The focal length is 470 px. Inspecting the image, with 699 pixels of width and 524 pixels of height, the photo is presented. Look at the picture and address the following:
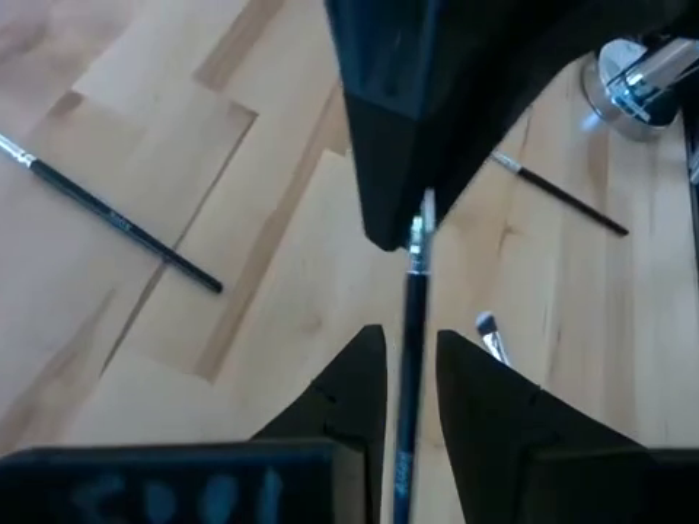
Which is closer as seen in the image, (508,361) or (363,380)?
(363,380)

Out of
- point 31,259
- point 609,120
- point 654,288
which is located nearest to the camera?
point 31,259

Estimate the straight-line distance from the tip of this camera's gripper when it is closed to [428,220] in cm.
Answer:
3.1

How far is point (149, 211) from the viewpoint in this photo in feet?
0.78

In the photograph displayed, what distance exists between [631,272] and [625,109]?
0.16 metres

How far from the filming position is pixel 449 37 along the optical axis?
85 millimetres

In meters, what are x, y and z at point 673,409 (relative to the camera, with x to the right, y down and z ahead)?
(0.217, 0.099, 0.302)

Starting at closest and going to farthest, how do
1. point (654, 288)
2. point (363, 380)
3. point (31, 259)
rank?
point (363, 380) → point (31, 259) → point (654, 288)

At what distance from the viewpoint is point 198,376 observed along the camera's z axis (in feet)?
0.70

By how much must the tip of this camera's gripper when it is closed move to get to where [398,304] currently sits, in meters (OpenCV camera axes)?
(0.012, 0.004, 0.155)

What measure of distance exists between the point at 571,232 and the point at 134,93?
11.77 inches

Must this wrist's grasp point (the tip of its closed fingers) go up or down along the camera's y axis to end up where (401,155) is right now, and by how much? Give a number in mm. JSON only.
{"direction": "up", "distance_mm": 43}

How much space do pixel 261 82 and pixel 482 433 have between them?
27.3 cm

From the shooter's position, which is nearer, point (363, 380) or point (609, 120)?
point (363, 380)

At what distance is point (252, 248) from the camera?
0.814ft

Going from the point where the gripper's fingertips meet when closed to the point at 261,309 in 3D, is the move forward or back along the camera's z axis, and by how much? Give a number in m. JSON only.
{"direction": "forward", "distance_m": 0.127}

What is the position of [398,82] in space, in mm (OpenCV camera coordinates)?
(10, -36, 94)

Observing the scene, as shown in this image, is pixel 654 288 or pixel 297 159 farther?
pixel 654 288

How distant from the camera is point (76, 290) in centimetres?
21.1

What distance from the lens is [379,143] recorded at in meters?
0.10

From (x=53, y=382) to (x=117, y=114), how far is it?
0.14 meters

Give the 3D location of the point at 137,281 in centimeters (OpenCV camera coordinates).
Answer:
(-9.7, 0.9, 22.2)

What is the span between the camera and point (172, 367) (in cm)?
21.1

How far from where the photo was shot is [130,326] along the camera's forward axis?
0.699 feet

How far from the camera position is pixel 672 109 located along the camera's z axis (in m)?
0.41

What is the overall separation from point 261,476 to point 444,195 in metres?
0.09

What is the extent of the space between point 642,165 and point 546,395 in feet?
1.39
